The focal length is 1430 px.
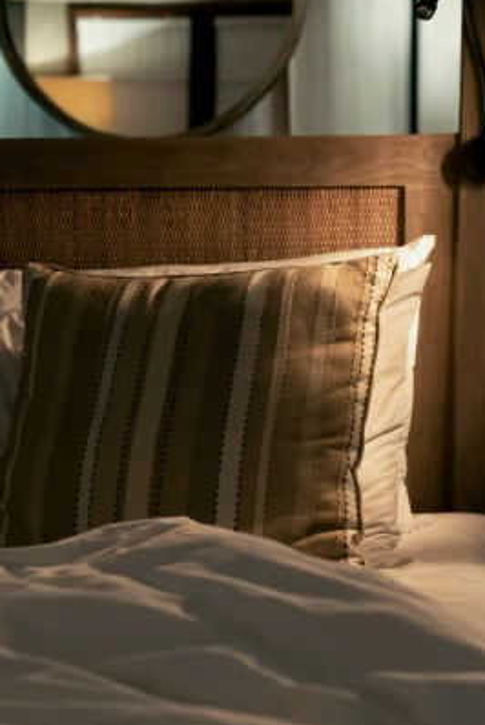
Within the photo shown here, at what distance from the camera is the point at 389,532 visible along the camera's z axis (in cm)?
183

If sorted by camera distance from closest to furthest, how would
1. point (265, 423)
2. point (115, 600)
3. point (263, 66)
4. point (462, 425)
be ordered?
point (115, 600)
point (265, 423)
point (462, 425)
point (263, 66)

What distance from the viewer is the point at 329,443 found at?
1752 mm

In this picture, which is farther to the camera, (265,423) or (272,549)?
(265,423)

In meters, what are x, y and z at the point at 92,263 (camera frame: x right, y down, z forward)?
(-0.24, -0.16, 2.31)

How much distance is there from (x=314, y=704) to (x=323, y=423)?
625mm

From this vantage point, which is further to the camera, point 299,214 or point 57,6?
point 57,6

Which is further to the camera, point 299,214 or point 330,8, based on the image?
point 330,8

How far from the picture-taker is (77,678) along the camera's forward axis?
1204 mm

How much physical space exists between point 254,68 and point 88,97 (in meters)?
0.36

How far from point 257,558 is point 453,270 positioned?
99cm

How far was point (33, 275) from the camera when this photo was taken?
6.49 feet

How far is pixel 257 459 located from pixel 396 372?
12.1 inches

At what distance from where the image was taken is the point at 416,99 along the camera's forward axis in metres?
3.16

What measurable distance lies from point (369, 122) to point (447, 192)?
956mm

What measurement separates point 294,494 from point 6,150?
0.92 meters

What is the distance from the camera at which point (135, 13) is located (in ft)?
9.96

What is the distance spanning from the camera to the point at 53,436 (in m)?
1.79

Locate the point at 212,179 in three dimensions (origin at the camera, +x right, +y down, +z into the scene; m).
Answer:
(-0.05, -0.29, 2.30)

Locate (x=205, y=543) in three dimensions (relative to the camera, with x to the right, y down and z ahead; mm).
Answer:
(-38, 183, 1434)

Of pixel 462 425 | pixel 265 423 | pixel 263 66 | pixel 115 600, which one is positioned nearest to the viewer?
pixel 115 600

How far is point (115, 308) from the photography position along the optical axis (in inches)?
73.6

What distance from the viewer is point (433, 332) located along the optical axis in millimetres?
2248
